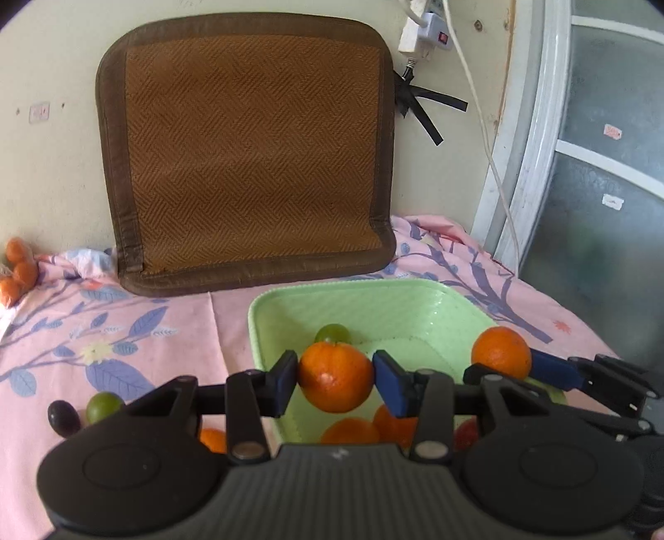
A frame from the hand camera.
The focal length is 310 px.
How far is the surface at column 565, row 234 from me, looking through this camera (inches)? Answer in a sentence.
The surface at column 565, row 234 is at a depth of 16.9 inches.

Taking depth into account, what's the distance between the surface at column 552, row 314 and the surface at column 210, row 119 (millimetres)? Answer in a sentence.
Between the surface at column 552, row 314 and the surface at column 210, row 119, the distance is 488 millimetres.

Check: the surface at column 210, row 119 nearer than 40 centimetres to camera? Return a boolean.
True

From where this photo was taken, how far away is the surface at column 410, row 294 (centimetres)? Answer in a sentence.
The camera is separated from the surface at column 410, row 294 by 24.8 centimetres.

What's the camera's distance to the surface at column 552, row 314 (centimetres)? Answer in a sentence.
The surface at column 552, row 314 sits 34.5 centimetres from the camera.

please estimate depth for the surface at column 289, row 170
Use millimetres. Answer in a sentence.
The distance from the camera to the surface at column 289, row 170 is 354 millimetres.

